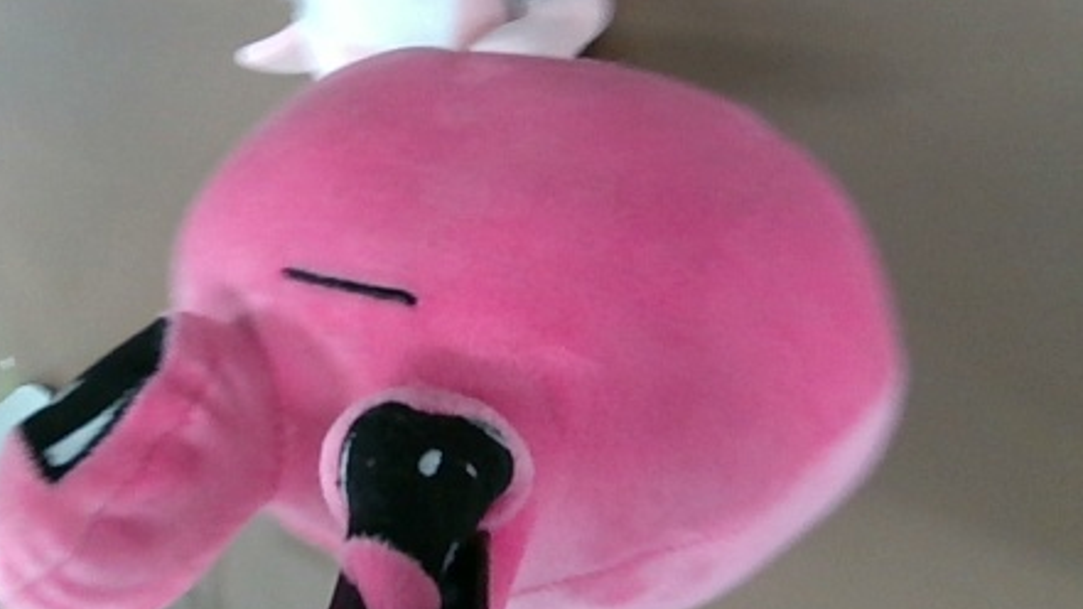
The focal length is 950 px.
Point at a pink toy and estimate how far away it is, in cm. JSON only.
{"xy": [561, 288], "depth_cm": 18.6}
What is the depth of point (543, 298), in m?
0.184
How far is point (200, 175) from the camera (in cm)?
80.5
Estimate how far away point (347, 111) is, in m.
0.215
